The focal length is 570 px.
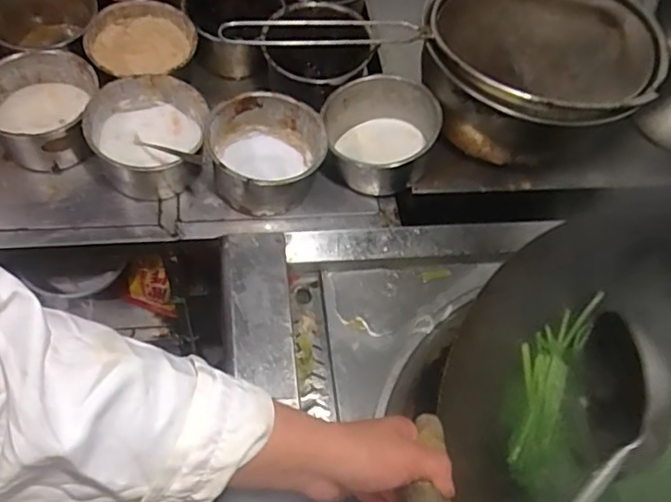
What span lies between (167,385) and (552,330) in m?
0.443

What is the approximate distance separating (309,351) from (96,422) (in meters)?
0.397

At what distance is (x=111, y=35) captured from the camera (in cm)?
78.6

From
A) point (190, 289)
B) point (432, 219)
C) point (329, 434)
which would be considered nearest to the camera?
point (329, 434)

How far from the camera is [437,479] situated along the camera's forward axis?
1.446 ft

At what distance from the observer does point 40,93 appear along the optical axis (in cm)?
75.3

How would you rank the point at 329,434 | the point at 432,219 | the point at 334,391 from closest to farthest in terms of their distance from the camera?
the point at 329,434, the point at 334,391, the point at 432,219

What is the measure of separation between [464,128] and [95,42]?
53.1 centimetres

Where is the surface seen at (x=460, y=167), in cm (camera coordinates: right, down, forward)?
(17.2, -11.8, 81.3)

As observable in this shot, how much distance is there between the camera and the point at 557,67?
79.7 cm

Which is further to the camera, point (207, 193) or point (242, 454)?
point (207, 193)

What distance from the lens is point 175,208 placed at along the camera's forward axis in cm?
74.2

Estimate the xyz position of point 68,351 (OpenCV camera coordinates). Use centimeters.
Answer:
(-16.0, 6.0, 33.0)

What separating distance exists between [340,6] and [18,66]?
0.462m

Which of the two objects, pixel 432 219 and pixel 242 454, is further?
pixel 432 219

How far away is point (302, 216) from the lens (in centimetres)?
76.1

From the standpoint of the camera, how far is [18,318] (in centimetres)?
30.9

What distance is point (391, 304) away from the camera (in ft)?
2.460

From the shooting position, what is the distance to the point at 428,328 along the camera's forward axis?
2.428ft

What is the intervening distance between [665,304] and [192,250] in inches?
20.43

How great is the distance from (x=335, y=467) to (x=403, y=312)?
34.5 centimetres

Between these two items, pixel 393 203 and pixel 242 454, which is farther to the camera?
pixel 393 203

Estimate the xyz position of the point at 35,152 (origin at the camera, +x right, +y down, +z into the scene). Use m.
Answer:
(-0.385, -0.127, 0.689)
